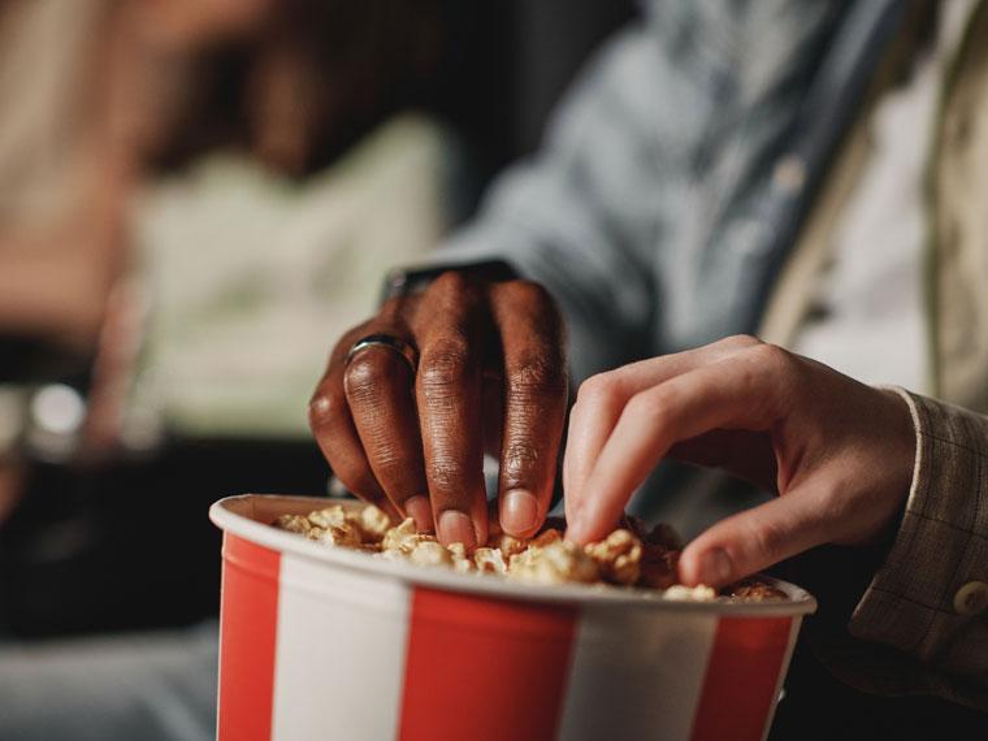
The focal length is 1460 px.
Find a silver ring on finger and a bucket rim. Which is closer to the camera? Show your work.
Silver ring on finger: pixel (386, 343), depth ~ 50.3 cm
Bucket rim: pixel (495, 588), depth ~ 39.1 cm
Depths: 39.1 < 50.3
Closer: bucket rim
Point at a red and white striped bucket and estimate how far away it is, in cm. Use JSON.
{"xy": [475, 651], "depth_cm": 40.0}
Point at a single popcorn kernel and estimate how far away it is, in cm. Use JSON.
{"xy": [553, 564], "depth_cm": 42.4}
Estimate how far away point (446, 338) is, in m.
0.496
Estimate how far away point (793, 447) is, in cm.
45.2
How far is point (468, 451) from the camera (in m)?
0.468
